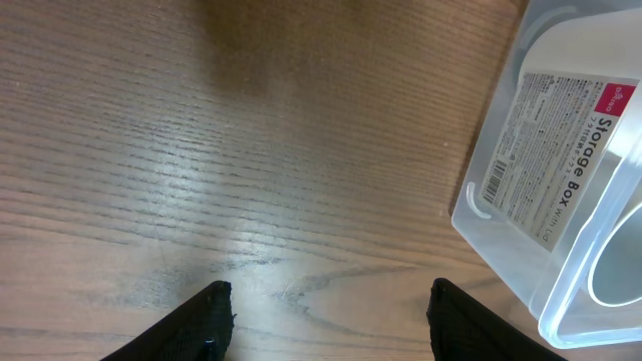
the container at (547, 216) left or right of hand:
Right
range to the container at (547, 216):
14.3 centimetres
